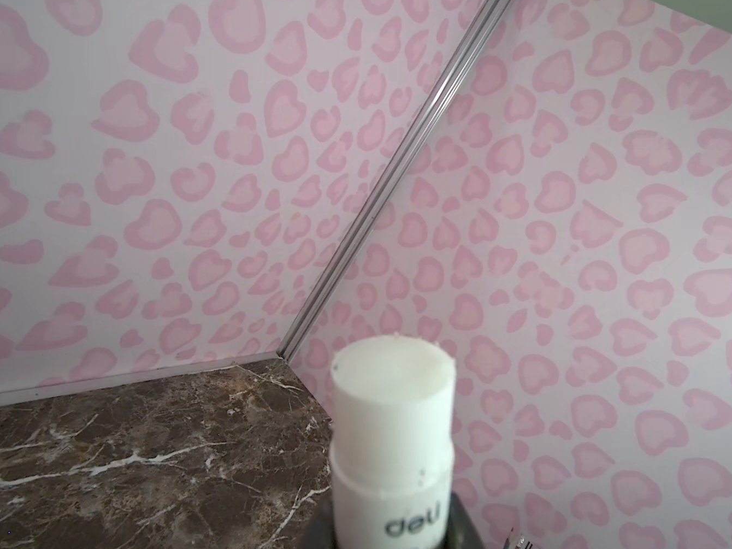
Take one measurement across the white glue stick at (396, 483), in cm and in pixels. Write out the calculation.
Physical size ≈ 2.2 cm
Edges: (332, 482), (450, 484)
Size in the image = √((450 - 332)² + (484 - 482)²) = 118 px
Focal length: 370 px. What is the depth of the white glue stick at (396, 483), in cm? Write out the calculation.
Depth = focal length × physical size / size in the image = 370 × 2.2 / 118 = 6.9 cm
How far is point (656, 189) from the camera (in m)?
0.610
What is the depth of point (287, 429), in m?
0.703
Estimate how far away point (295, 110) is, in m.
0.549
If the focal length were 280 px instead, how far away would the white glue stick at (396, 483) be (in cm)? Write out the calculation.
Depth = focal length × physical size / size in the image = 280 × 2.2 / 118 = 5.2 cm
